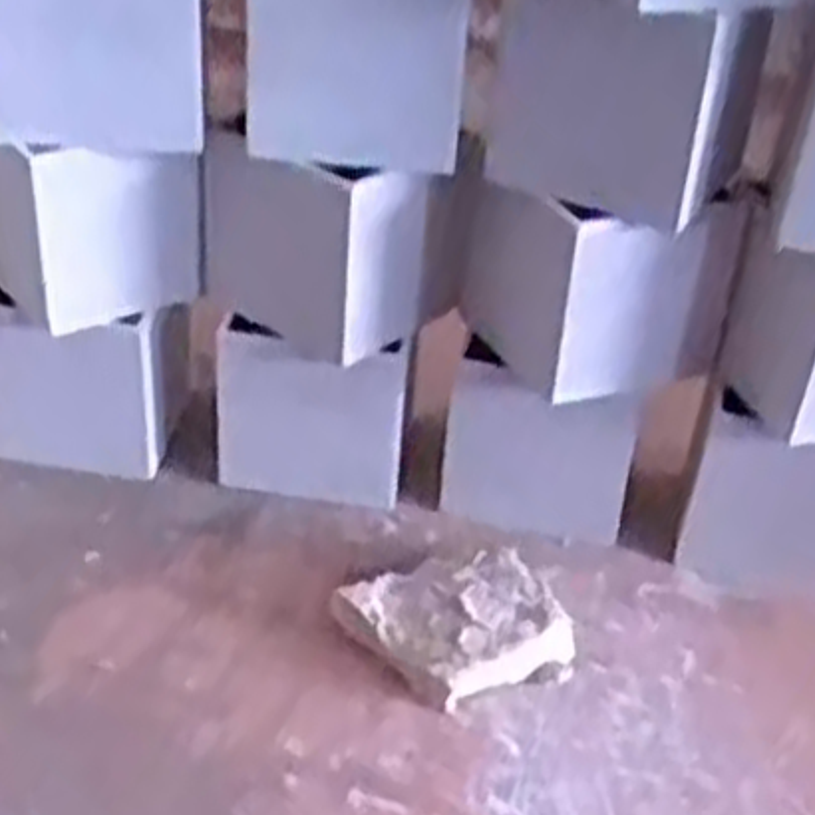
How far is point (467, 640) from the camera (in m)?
0.787
